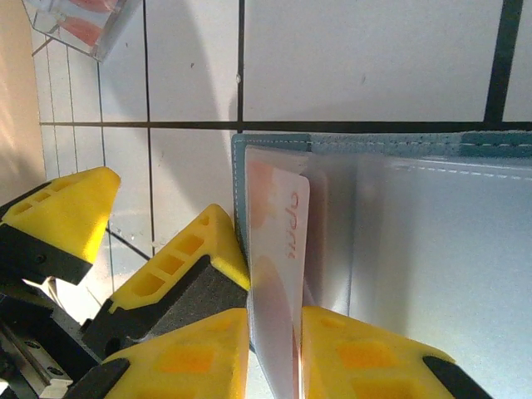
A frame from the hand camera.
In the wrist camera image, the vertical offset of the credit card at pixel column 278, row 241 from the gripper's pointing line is 1.2 cm up.
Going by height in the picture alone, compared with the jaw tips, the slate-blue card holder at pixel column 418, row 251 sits higher.
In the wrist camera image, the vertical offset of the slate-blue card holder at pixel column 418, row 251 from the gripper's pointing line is 2.1 cm up.
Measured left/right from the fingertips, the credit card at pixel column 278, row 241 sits 0.2 cm to the right.
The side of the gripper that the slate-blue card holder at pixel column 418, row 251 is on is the right.
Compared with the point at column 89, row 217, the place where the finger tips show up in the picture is lower.
